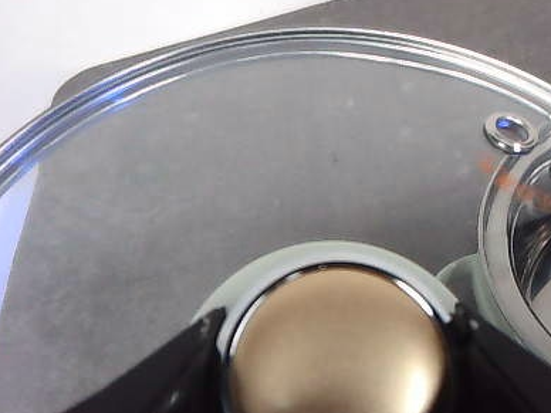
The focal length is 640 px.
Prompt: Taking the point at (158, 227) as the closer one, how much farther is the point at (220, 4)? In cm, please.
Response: 15.9 centimetres

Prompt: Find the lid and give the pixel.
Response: (229, 161)

